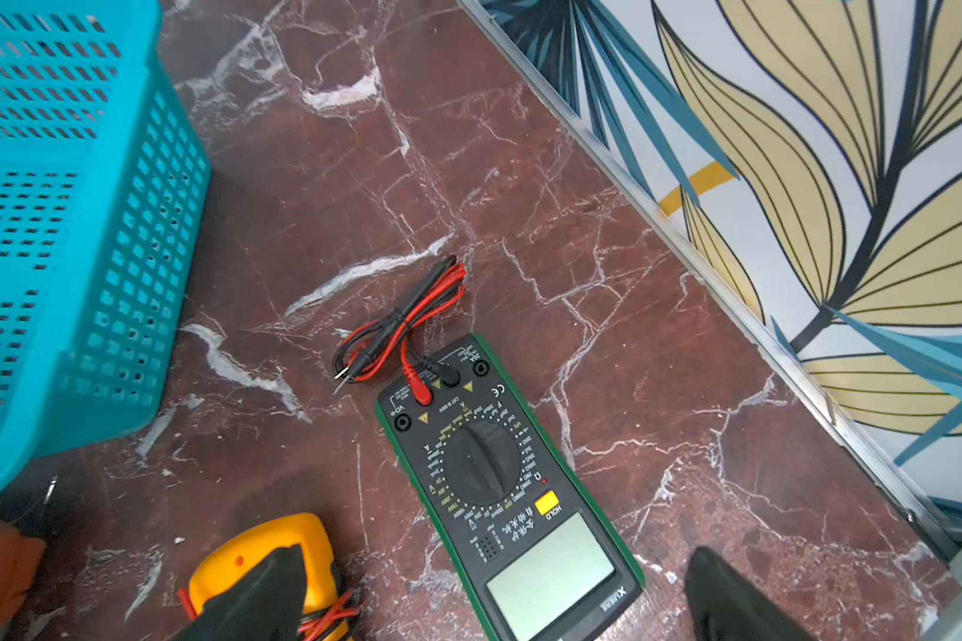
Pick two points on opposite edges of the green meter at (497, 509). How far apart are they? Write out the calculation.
Physical size ≈ 8.1 cm
Opposite edges: (444, 545), (566, 464)
Size in pixels = √((566 − 444)² + (545 − 464)²) = 146 px
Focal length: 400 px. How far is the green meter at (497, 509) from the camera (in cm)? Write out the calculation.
Distance from the camera = focal length × physical size ÷ size in pixels = 400 × 8.1 ÷ 146 = 22.2 cm
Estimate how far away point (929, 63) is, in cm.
16.5
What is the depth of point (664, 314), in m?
0.280
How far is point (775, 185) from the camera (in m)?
0.252
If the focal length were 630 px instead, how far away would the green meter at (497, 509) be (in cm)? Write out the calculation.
Distance from the camera = focal length × physical size ÷ size in pixels = 630 × 8.1 ÷ 146 = 35.0 cm
